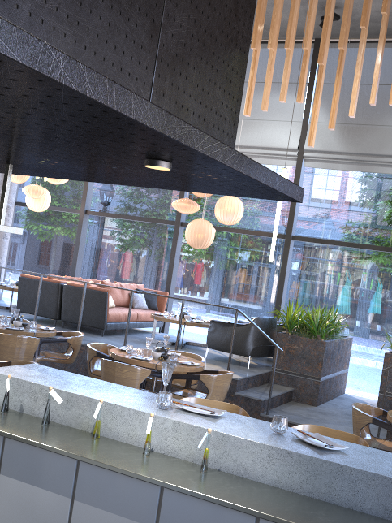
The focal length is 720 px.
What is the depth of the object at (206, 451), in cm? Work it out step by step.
Edges: (207, 428), (203, 472)
Actual size: about 20.9 cm
Size in pixels = sqrt((207 - 203)^2 + (472 - 428)^2) = 44 px
Depth = focal length * actual size / size in pixels = 720 * 20.9 / 44 = 342.0 cm
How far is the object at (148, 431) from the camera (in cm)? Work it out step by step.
Edges: (153, 413), (147, 455)
Actual size: about 20.9 cm
Size in pixels = sqrt((153 - 147)^2 + (455 - 413)^2) = 42 px
Depth = focal length * actual size / size in pixels = 720 * 20.9 / 42 = 358.3 cm
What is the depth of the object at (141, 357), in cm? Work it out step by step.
Edges: (125, 357), (153, 357)
Actual size: about 30.5 cm
Size in pixels = 153 - 125 = 28 px
Depth = focal length * actual size / size in pixels = 720 * 30.5 / 28 = 784.3 cm
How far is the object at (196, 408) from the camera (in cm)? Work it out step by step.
Edges: (171, 401), (225, 413)
Actual size: about 29.3 cm
Size in pixels = sqrt((225 - 171)^2 + (413 - 401)^2) = 55 px
Depth = focal length * actual size / size in pixels = 720 * 29.3 / 55 = 383.6 cm
